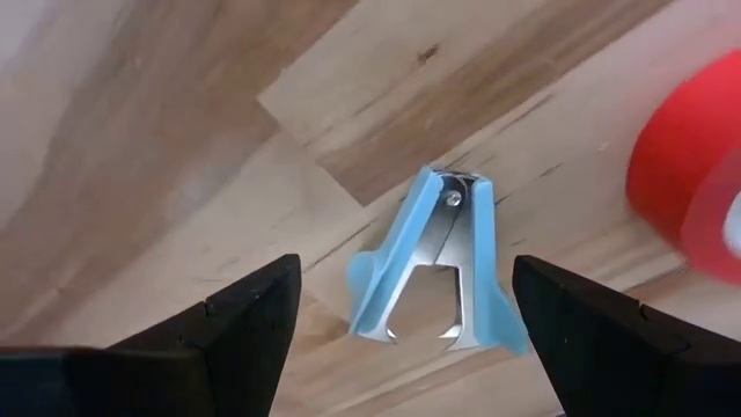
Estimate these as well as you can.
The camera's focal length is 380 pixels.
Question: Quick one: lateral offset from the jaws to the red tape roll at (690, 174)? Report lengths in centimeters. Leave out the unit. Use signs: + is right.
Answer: 6.5

